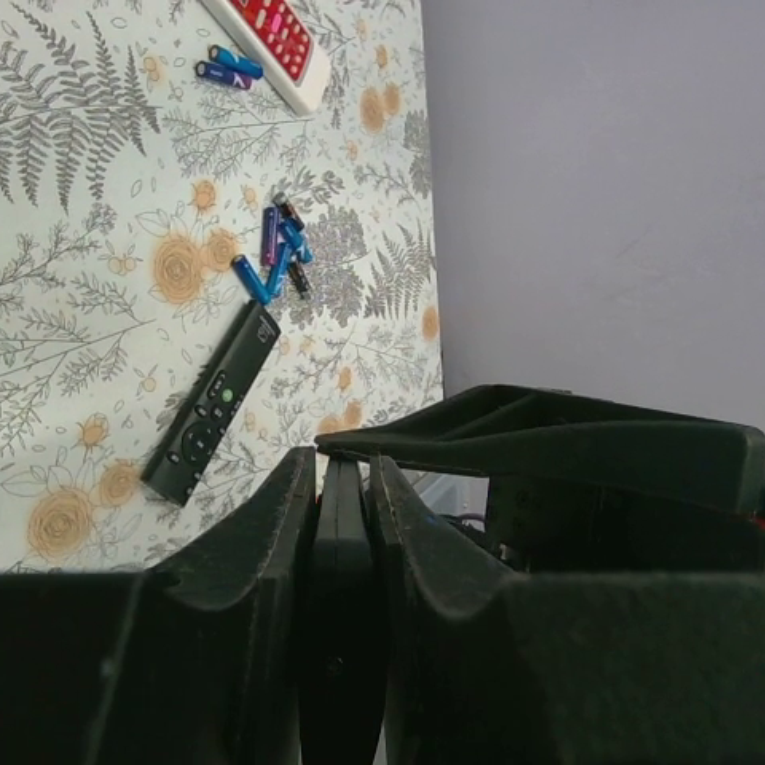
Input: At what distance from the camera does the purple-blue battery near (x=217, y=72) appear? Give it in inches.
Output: I'd estimate 16.1in.
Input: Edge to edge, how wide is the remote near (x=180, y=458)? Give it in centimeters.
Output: It measures about 3.5cm.
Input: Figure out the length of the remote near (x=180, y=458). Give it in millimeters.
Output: About 149mm.
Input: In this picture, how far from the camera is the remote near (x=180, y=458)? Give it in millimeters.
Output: Maybe 409mm.
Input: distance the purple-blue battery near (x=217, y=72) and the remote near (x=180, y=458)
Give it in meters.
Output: Straight line: 0.255m.
